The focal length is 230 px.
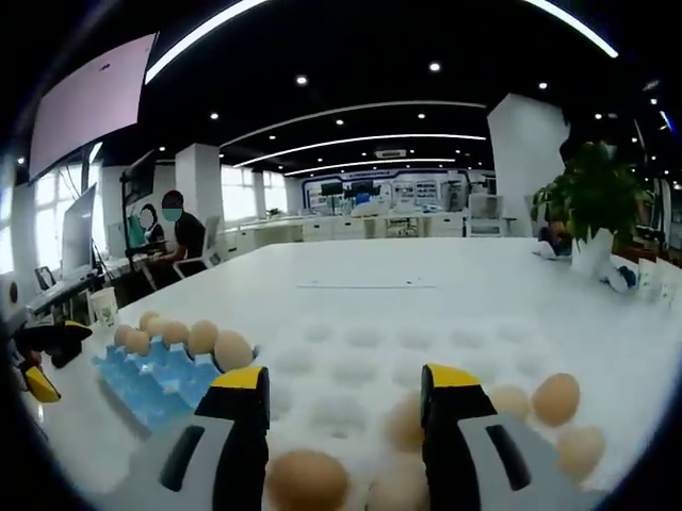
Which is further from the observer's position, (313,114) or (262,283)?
(313,114)

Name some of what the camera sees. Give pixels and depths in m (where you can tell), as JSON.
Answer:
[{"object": "egg", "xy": [307, 480]}, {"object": "white tray", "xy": [362, 352], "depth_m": 0.194}, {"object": "seated person", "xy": [182, 236], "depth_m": 1.589}, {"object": "potted plant", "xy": [593, 203]}]

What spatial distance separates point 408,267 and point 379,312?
245 mm

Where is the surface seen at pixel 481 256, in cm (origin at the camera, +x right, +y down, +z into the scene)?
(40.7, -2.5, 58.5)

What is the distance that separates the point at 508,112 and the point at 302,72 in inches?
120.27

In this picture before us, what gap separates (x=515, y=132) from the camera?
2120 mm

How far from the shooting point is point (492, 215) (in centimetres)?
235.5

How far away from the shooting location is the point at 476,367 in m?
0.150

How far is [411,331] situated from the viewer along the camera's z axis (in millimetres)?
223

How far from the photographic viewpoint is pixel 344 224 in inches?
107.07

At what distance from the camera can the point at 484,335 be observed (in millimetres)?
191

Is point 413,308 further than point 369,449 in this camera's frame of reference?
Yes

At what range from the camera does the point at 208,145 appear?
349.6 centimetres

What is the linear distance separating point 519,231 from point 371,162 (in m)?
4.030

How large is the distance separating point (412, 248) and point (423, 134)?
4.852m

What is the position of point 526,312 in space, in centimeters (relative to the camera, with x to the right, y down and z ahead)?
(28.4, 7.5, 26.0)

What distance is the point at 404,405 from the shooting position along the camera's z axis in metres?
0.128

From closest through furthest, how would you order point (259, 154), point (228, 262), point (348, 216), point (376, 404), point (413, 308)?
point (376, 404) → point (413, 308) → point (228, 262) → point (348, 216) → point (259, 154)
